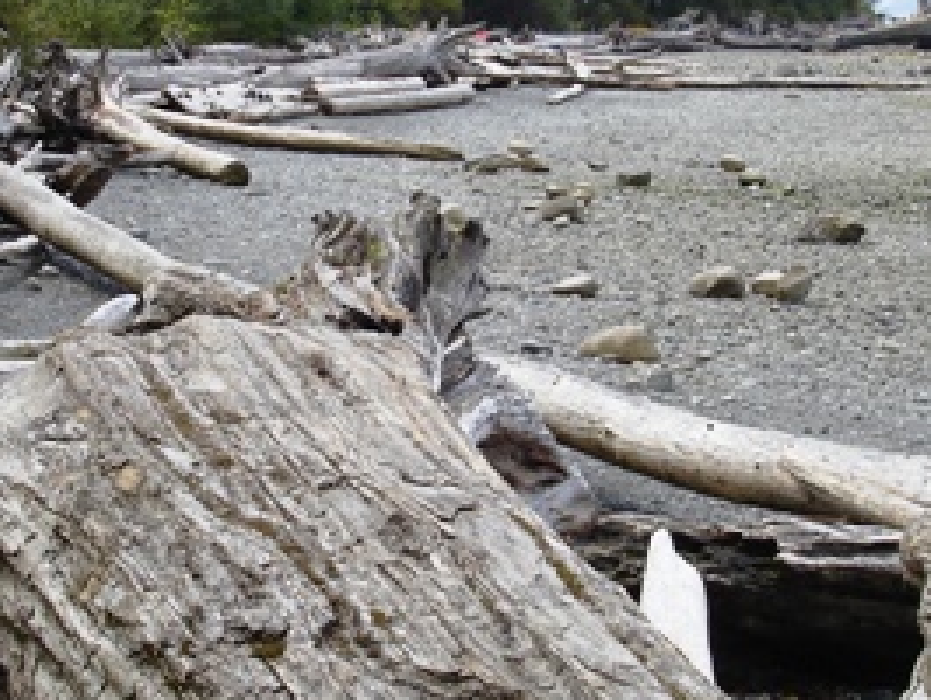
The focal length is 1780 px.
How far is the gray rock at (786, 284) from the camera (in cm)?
1007.0
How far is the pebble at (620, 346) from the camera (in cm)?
828.1
